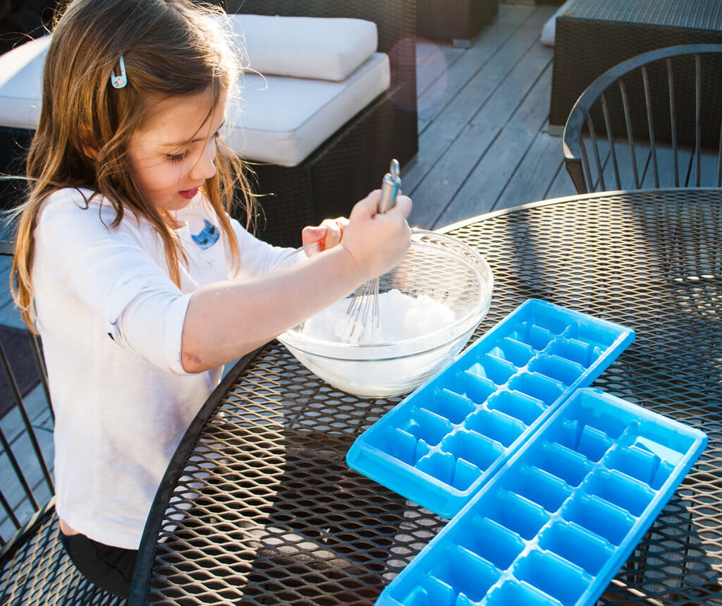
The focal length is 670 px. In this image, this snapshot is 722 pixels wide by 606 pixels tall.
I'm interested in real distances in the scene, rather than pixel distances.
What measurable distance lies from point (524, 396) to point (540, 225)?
1.53ft

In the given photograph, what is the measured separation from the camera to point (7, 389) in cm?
204

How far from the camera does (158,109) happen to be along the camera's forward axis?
813 mm

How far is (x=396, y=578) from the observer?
535 millimetres

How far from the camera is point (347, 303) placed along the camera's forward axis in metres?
0.89

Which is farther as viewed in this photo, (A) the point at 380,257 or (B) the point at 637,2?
(B) the point at 637,2

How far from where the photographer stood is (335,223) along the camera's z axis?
3.30 ft

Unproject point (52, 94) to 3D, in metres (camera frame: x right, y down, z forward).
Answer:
(-0.39, -0.26, 0.85)

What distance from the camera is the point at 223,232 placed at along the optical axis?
1.13 meters

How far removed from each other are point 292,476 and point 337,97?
174 centimetres

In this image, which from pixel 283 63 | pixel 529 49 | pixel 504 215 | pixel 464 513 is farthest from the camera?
pixel 529 49

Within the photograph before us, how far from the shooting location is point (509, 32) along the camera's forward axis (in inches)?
161

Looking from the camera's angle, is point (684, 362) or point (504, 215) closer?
point (684, 362)

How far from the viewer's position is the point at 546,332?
817 mm

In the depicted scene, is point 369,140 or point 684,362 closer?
point 684,362

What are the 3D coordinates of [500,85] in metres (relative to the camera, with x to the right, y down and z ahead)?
(0.72, -1.13, 3.50)

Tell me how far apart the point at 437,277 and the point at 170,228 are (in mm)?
398

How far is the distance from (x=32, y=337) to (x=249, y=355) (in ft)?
1.42

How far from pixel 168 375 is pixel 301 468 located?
31 centimetres

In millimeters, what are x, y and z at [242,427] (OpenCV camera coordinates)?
(-137, 143, 778)

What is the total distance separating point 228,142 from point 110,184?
1284mm

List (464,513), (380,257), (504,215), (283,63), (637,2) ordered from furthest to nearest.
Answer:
1. (637,2)
2. (283,63)
3. (504,215)
4. (380,257)
5. (464,513)

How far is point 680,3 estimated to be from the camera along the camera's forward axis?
2.80 metres
